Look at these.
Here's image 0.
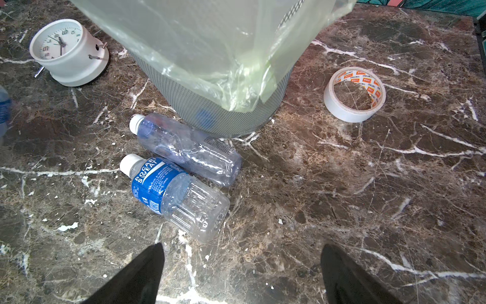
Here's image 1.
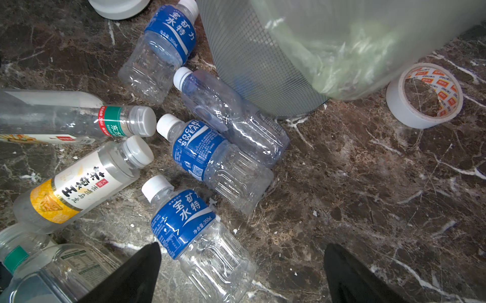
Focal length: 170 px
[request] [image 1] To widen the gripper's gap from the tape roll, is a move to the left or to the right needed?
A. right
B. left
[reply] B. left
